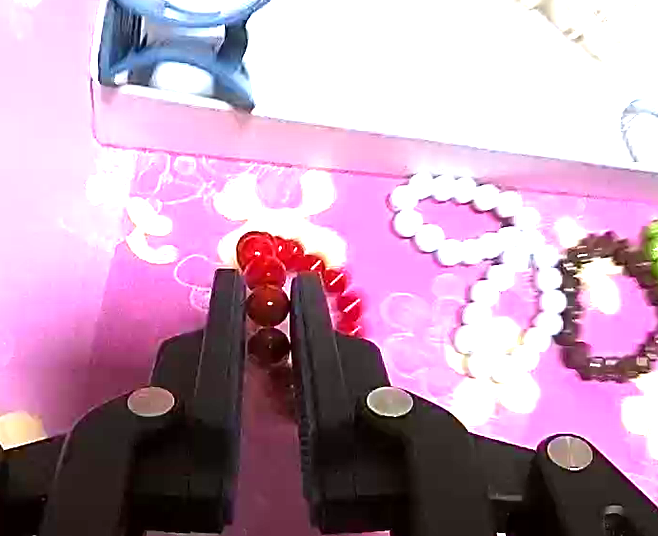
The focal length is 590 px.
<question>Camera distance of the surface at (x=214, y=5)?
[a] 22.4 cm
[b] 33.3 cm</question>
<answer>a</answer>
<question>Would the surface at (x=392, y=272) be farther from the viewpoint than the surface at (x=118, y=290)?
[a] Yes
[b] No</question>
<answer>a</answer>
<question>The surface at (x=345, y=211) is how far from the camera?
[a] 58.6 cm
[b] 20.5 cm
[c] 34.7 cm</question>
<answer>b</answer>
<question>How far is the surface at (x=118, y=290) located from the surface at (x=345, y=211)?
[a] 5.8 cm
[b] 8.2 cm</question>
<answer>b</answer>
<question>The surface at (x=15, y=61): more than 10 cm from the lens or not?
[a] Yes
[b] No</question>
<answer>a</answer>
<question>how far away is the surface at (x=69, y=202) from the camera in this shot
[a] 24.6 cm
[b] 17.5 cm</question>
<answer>b</answer>
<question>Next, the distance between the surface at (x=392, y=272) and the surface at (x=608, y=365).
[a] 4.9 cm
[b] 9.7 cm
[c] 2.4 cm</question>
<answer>b</answer>
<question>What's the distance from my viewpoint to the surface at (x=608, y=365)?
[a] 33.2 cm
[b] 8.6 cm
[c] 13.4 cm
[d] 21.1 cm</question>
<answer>d</answer>
